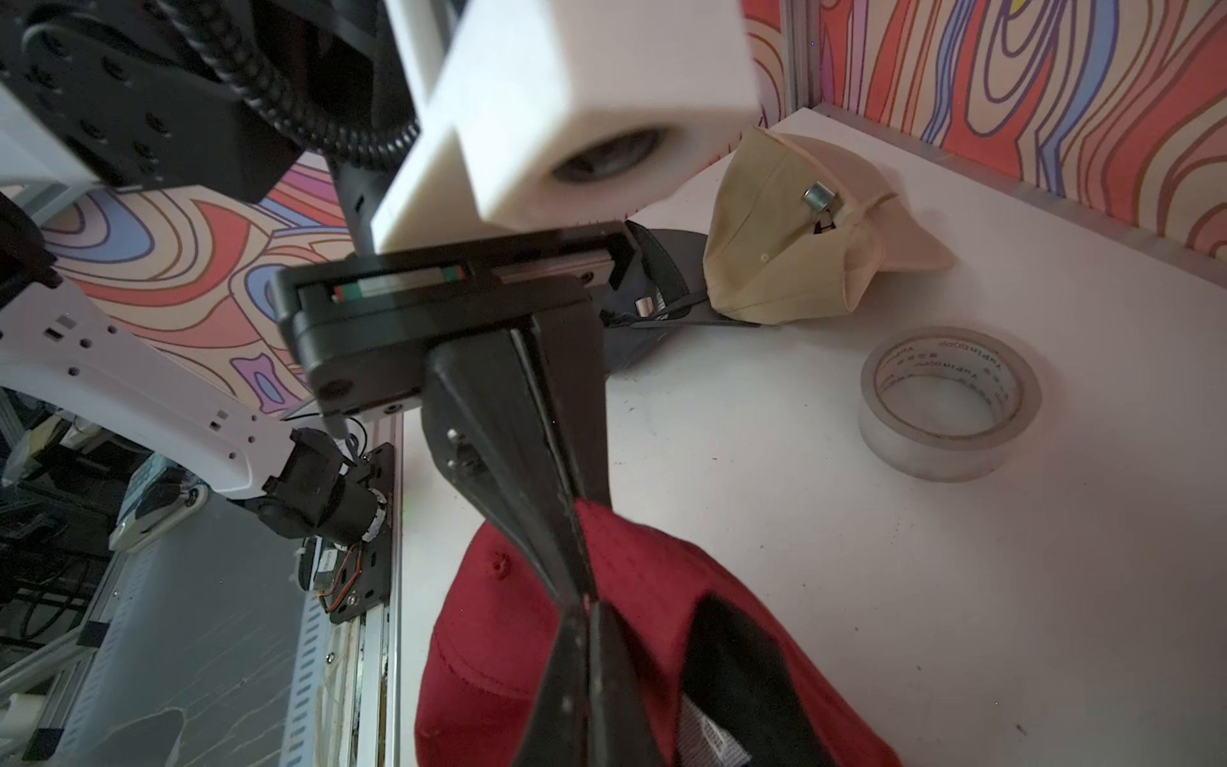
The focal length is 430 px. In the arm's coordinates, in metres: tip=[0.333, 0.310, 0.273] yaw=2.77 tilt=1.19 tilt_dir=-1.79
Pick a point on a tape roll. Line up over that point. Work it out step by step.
Tape roll: pixel (949, 404)
Where the gripper would land: (733, 724)
Offset right in the picture ≈ 0.203 m
Offset up in the picture ≈ 0.183 m
Picture right, in the arm's axes = (cos(yaw), sin(yaw)) = (cos(2.77), sin(2.77)) = (-0.932, 0.363)
Picture up, in the arm's axes = (-sin(yaw), cos(yaw)) = (-0.363, -0.932)
Move = offset right × picture right + offset up × picture up = 0.203 × (-0.932, 0.363) + 0.183 × (-0.363, -0.932) = (-0.256, -0.097) m
Target = tip + move = (0.333, 0.310) + (-0.256, -0.097) = (0.077, 0.213) m
Distance to move = √((-0.256)² + (-0.097)²) = 0.274 m
Lined up before the move (within 0.02 m)? 0.274 ≥ 0.02, so no
